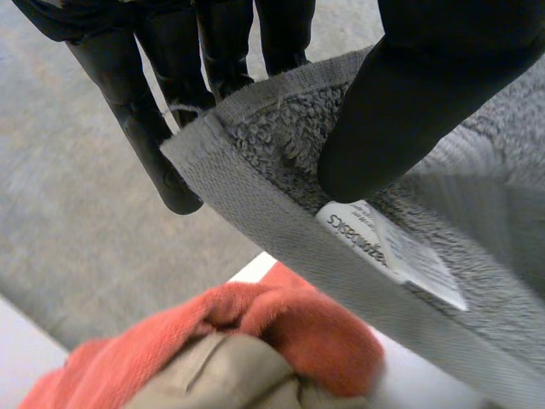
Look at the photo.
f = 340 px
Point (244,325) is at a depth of 24.2 cm.
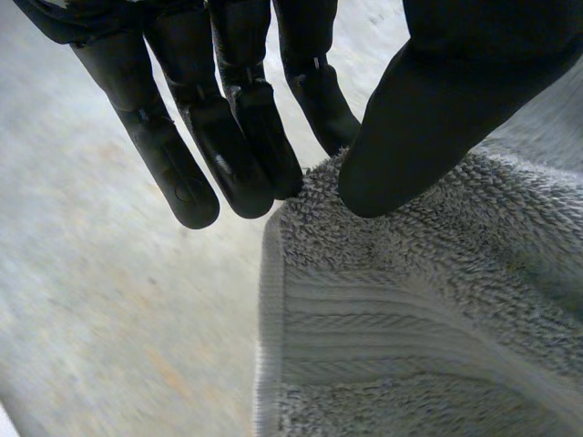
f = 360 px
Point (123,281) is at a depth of 64.1 cm.
